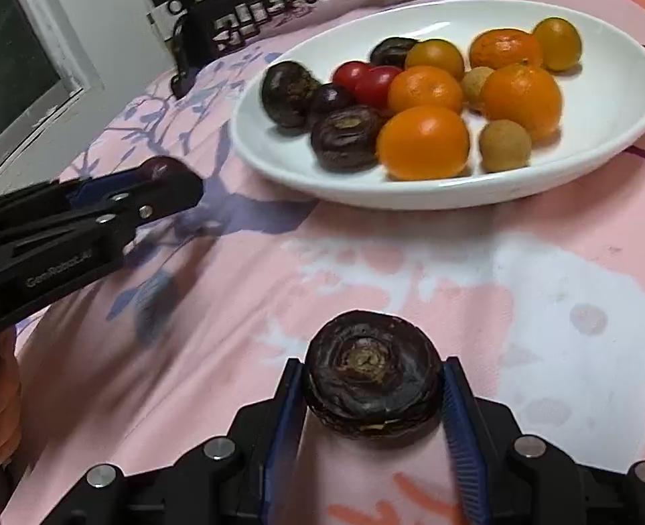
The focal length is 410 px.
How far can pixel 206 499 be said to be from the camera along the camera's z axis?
0.064 meters

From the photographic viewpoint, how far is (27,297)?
10.7 centimetres

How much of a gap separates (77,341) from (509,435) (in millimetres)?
232

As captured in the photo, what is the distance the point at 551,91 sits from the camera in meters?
0.155

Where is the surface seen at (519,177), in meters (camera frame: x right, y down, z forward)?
(0.067, -0.030, 0.127)

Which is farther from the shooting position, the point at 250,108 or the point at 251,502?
the point at 250,108

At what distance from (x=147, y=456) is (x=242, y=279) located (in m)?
0.092

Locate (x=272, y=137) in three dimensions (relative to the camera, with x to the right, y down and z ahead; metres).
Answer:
(-0.031, -0.075, 0.241)

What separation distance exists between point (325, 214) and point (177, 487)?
0.503 ft

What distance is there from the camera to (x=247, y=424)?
90mm

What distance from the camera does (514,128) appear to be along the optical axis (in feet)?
0.505

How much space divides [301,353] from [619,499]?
0.393 ft

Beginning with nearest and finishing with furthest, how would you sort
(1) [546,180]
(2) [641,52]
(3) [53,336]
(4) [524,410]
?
(4) [524,410]
(1) [546,180]
(2) [641,52]
(3) [53,336]

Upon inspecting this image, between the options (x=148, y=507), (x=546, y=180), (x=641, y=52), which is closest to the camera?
(x=148, y=507)

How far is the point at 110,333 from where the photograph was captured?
8.09 inches

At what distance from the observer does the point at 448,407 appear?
0.103 m

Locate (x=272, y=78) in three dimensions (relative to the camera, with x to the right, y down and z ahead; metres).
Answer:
(-0.032, -0.108, 0.226)

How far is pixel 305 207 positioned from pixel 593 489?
7.07 inches

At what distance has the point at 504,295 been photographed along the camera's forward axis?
0.451ft

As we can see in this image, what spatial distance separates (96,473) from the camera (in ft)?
0.225

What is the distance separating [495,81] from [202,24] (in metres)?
0.444

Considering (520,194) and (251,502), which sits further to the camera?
(520,194)

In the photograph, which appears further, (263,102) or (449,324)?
(263,102)
